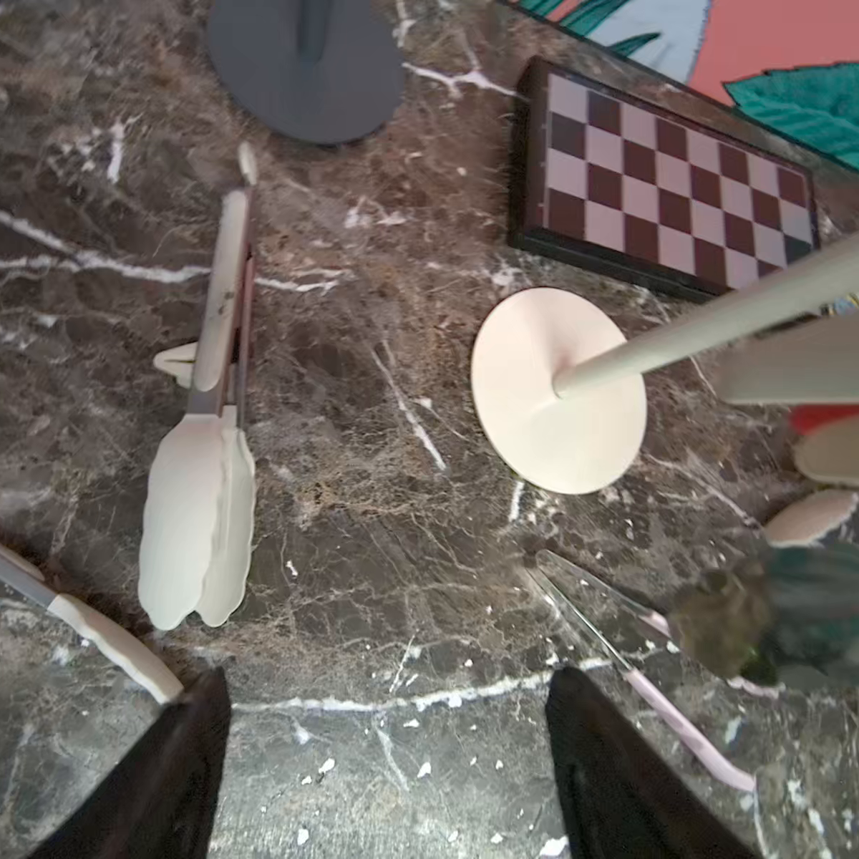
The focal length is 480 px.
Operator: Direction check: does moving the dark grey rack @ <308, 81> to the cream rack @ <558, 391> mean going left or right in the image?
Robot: Right
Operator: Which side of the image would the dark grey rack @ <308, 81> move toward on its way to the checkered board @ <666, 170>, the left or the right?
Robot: Right
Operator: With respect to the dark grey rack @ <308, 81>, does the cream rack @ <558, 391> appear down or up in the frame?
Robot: Down
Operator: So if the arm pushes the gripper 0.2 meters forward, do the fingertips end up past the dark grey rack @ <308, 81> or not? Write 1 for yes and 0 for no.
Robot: 0
